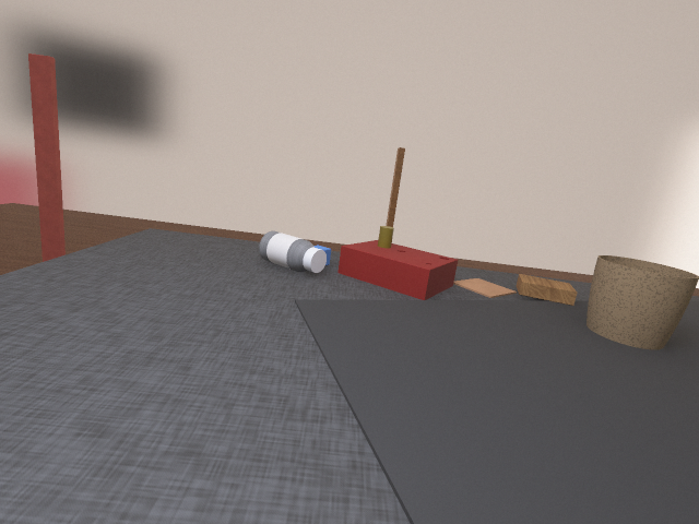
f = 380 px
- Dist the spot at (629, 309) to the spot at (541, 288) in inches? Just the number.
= 5.2
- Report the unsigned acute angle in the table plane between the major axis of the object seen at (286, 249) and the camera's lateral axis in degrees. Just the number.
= 37
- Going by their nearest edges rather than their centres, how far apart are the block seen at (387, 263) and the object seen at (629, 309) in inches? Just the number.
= 6.1
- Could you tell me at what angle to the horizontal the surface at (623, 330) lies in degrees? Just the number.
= 81
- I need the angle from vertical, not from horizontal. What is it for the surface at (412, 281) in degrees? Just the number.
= 0
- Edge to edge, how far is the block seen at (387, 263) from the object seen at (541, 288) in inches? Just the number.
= 3.4
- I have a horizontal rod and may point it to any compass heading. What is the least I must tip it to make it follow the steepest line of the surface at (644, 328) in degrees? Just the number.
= 82
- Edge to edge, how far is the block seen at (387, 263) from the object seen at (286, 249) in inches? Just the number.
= 1.0
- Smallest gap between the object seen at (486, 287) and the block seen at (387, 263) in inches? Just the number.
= 0.4
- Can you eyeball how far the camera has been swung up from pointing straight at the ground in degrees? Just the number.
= 76
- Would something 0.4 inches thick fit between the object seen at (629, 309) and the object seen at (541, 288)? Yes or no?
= Yes
